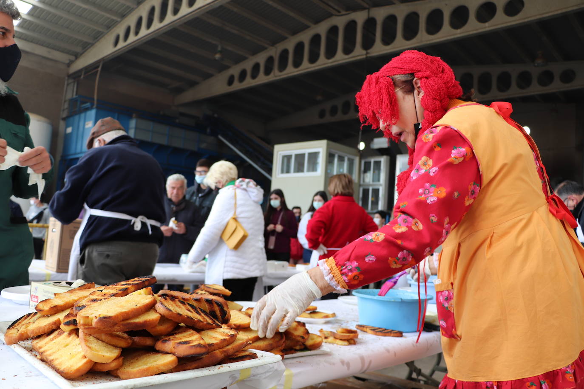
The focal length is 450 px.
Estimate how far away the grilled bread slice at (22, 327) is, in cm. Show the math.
Opposite edges: (4, 337), (41, 316)
True size ≈ 10.6 cm
Apparent size = √((41 − 4)² + (337 − 316)²) = 43 px
Distance from the camera = focal length × true size ÷ apparent size = 450 × 10.6 ÷ 43 = 110.9 cm
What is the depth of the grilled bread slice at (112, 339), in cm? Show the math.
Opposite edges: (91, 335), (131, 343)
True size ≈ 8.7 cm
Apparent size = √((131 − 91)² + (343 − 335)²) = 41 px
Distance from the camera = focal length × true size ÷ apparent size = 450 × 8.7 ÷ 41 = 95.5 cm
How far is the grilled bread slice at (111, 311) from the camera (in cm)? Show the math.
Opposite edges: (77, 321), (155, 300)
True size ≈ 17.4 cm
Apparent size = √((155 − 77)² + (321 − 300)²) = 81 px
Distance from the camera = focal length × true size ÷ apparent size = 450 × 17.4 ÷ 81 = 96.7 cm
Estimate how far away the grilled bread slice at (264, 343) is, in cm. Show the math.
Opposite edges: (248, 348), (284, 337)
True size ≈ 10.6 cm
Apparent size = √((284 − 248)² + (348 − 337)²) = 38 px
Distance from the camera = focal length × true size ÷ apparent size = 450 × 10.6 ÷ 38 = 125.5 cm
